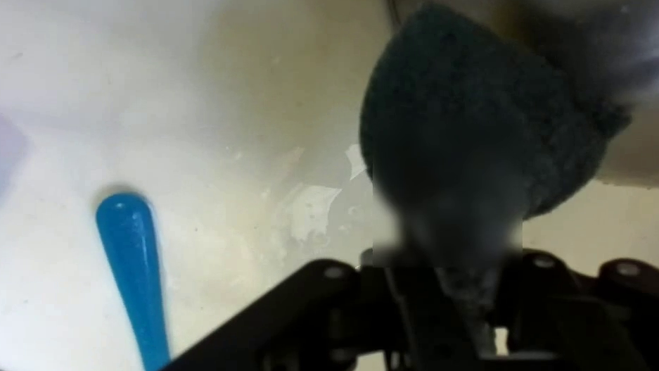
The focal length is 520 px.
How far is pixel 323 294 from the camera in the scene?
0.367 ft

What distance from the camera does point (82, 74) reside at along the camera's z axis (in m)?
0.206

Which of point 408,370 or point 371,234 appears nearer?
point 408,370

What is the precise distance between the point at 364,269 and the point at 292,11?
128 mm

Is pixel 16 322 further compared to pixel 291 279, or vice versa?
pixel 16 322

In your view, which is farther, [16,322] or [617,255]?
[617,255]

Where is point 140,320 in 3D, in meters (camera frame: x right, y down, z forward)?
(-0.087, 0.063, 0.241)

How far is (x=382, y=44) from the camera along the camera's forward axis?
0.745 feet

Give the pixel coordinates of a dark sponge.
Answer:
(458, 108)

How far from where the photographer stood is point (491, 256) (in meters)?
0.130

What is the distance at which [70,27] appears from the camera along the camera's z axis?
0.200 m

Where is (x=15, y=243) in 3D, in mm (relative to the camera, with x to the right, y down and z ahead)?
(-132, 24, 221)

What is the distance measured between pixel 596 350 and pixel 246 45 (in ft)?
0.571

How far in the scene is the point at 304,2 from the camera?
215 mm

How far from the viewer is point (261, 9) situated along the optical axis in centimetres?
21.2

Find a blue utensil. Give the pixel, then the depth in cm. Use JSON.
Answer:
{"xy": [135, 269], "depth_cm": 23.3}

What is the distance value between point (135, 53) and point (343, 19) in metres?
0.086

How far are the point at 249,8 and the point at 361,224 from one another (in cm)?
11.1

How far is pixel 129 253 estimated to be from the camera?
0.754ft
